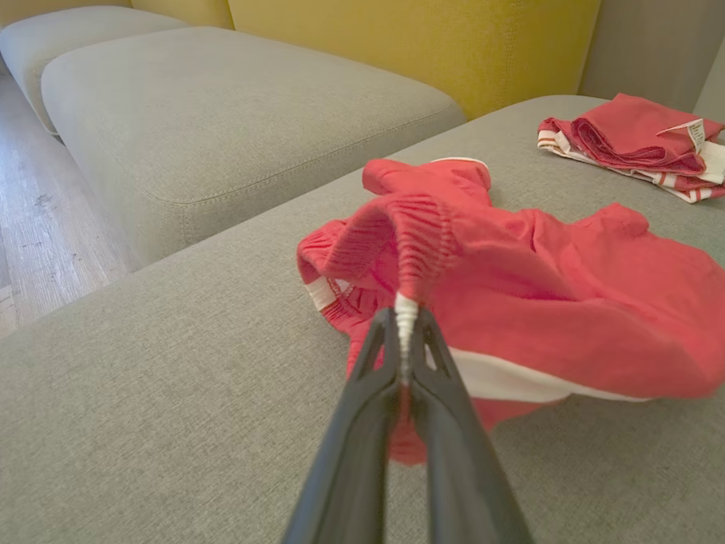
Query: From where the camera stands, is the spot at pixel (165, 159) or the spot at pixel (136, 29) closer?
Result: That's the spot at pixel (165, 159).
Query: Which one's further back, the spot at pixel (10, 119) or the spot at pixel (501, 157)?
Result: The spot at pixel (10, 119).
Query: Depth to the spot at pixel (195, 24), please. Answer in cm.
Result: About 156.1 cm from the camera.
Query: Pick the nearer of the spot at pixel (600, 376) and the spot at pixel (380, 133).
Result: That would be the spot at pixel (600, 376).
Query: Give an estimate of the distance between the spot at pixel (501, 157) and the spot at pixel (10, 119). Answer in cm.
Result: About 235.0 cm apart.
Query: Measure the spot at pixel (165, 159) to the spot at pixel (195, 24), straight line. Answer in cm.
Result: About 134.3 cm apart.
